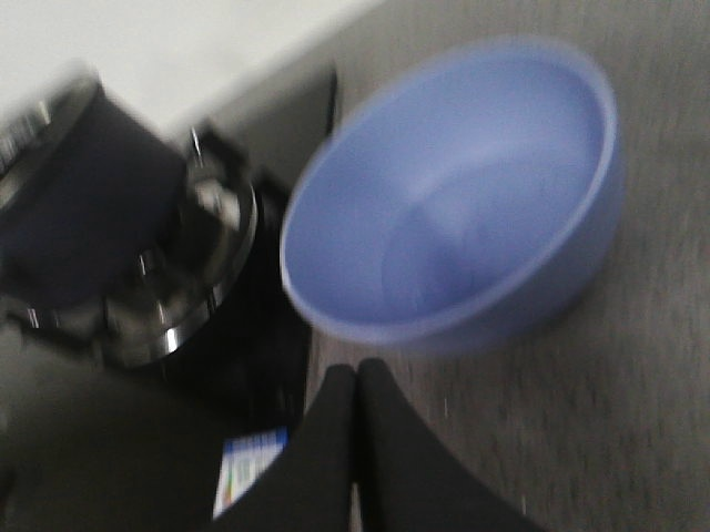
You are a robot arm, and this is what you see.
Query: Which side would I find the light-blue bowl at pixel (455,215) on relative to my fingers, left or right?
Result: Right
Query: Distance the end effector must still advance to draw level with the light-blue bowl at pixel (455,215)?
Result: 16.6 cm
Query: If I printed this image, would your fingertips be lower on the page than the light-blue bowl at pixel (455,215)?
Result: Yes
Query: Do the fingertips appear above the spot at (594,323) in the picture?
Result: No
